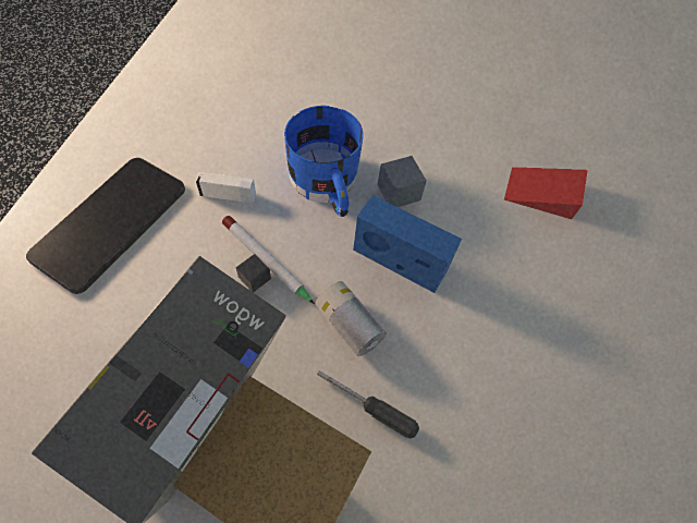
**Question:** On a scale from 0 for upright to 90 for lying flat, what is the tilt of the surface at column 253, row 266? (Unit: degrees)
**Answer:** 90

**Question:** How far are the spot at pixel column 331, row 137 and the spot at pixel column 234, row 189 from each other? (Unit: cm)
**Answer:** 12.2

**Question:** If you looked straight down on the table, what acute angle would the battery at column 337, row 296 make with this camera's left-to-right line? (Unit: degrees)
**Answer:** 52

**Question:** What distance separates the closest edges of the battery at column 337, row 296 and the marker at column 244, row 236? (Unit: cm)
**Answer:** 0.5

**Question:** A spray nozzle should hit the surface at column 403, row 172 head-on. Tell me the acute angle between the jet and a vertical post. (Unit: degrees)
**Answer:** 0

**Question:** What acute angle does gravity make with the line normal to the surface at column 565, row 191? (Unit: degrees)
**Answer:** 20

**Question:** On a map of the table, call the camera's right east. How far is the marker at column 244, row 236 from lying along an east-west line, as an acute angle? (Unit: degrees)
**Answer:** 45

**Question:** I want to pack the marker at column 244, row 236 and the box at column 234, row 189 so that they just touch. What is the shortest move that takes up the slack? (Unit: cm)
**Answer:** 2.4

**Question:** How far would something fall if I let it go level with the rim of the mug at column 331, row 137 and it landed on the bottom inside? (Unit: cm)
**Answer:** 6.0

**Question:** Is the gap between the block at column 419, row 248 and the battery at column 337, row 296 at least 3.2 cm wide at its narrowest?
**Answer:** yes

